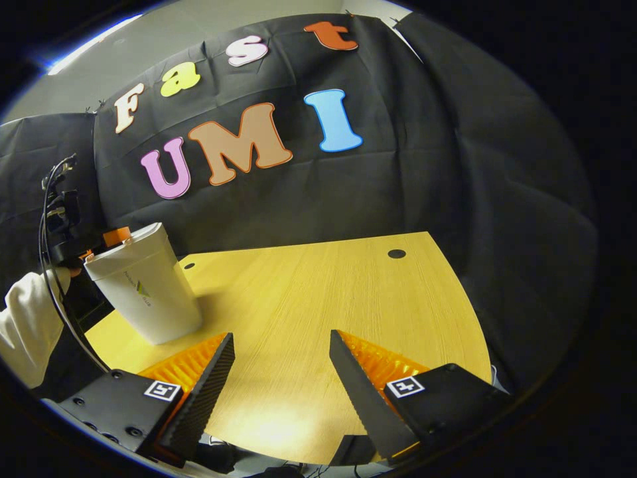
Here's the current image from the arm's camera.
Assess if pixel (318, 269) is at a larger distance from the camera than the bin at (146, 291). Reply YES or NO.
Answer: YES
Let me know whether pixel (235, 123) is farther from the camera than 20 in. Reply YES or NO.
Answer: YES
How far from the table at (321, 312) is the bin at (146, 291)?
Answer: approx. 14.8 in
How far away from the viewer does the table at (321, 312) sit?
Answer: approx. 17.2 in
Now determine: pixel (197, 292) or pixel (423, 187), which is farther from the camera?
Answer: pixel (423, 187)
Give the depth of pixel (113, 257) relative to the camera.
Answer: approx. 10.6 in
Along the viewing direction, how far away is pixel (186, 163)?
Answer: approx. 29.4 in
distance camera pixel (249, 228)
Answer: approx. 33.5 in
